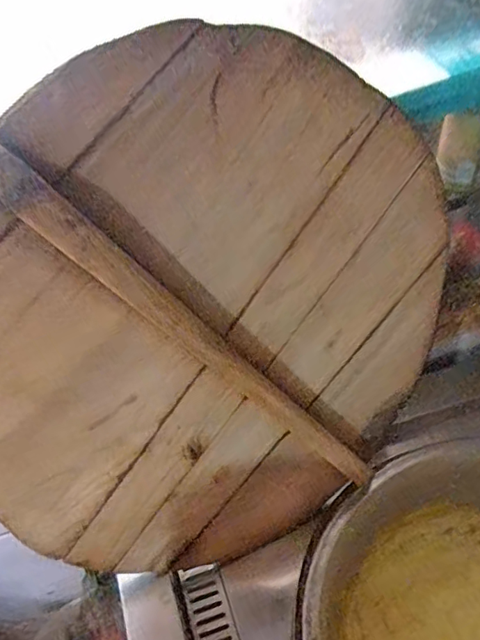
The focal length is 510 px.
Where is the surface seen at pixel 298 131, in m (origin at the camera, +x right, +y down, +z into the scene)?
(0.051, -0.158, 0.477)

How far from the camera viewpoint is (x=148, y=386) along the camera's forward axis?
1.655 ft

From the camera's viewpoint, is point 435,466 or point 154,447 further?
point 435,466

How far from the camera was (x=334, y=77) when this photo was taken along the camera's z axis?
0.47 m

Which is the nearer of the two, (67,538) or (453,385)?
(67,538)

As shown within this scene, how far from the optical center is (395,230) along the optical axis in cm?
55.7

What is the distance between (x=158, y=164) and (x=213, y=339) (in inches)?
6.43

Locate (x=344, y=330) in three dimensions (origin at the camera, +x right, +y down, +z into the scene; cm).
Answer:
(11.6, 1.5, 57.8)

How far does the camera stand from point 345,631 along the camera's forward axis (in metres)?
0.69

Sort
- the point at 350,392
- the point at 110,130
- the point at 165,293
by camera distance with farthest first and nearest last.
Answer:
the point at 350,392 > the point at 165,293 > the point at 110,130

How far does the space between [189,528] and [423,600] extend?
0.40 metres

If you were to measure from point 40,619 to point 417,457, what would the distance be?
888 mm

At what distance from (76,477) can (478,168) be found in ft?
1.88

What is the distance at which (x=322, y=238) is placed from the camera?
0.52 m

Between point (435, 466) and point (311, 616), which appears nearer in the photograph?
point (311, 616)

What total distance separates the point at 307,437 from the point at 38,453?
0.31 meters

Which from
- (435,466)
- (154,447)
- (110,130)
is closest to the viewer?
(110,130)

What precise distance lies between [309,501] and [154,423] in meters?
0.26

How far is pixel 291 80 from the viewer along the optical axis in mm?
459

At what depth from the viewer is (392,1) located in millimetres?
699

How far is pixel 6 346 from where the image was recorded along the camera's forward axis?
43.9 centimetres

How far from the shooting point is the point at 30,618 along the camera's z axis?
3.317 ft

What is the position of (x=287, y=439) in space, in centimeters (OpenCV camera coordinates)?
(5.7, 14.5, 60.2)
